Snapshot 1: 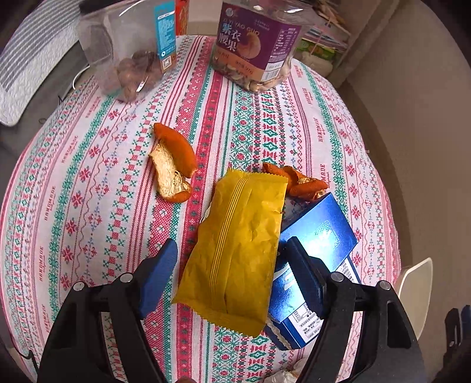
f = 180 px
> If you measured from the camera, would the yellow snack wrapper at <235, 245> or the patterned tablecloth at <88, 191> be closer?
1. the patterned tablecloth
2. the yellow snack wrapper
2
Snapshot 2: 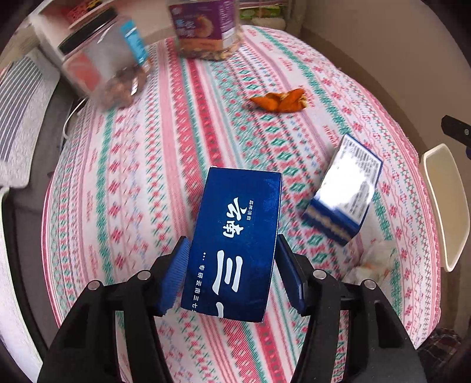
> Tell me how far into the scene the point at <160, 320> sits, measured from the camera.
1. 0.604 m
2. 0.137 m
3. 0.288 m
2
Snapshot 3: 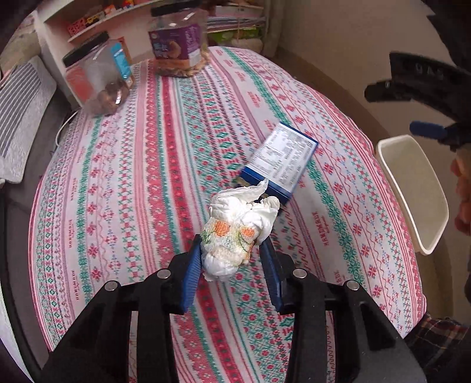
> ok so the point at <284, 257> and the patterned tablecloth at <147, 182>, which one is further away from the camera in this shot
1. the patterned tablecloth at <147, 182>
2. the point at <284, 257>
1
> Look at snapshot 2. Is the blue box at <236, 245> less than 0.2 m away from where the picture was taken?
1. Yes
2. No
1
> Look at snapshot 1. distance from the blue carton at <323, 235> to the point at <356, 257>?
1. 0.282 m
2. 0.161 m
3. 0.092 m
3
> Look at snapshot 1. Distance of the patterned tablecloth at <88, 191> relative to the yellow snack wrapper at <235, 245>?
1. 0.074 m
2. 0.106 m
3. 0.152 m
3
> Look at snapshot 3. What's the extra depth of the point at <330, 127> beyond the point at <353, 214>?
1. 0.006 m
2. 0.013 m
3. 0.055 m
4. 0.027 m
3
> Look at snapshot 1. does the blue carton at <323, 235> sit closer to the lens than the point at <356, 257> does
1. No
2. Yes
2
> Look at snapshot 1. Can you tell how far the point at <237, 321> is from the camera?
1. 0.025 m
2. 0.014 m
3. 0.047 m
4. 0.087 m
4
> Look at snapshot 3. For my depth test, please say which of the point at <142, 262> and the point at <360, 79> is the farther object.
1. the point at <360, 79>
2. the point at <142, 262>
1
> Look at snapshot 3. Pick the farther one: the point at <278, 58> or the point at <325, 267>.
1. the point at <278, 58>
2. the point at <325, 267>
1
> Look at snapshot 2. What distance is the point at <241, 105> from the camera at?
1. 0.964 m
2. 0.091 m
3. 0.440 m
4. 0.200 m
4
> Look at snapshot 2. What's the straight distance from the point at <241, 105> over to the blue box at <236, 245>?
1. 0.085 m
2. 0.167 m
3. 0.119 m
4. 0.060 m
2
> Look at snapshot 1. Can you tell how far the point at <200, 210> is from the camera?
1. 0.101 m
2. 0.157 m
2
